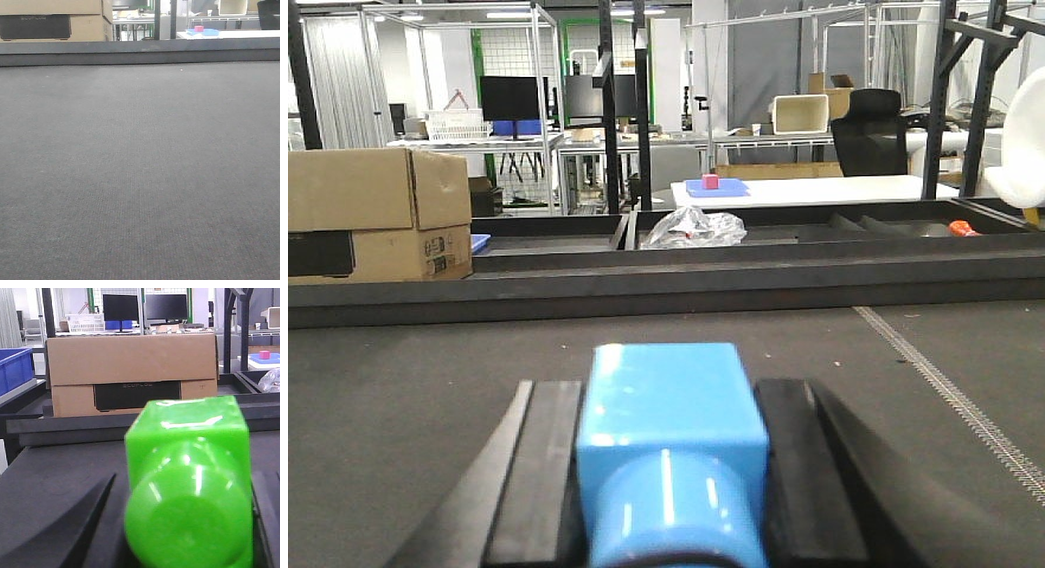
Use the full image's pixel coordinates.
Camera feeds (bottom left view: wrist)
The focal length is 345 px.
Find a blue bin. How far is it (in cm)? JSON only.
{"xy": [2, 369], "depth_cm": 148.6}
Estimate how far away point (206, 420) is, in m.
0.100
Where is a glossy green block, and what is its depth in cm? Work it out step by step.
Pixel: (187, 447)
Endpoints: (130, 487), (251, 487)
Size in the image = 251 - 130 = 121 px
Real size ~ 3.1 cm
Distance = focal length * real size / size in the image = 345 * 3.1 / 121 = 8.8 cm
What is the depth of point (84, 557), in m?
0.078
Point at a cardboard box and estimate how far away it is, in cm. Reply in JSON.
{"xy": [132, 373], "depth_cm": 94.2}
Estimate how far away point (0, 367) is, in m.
1.466
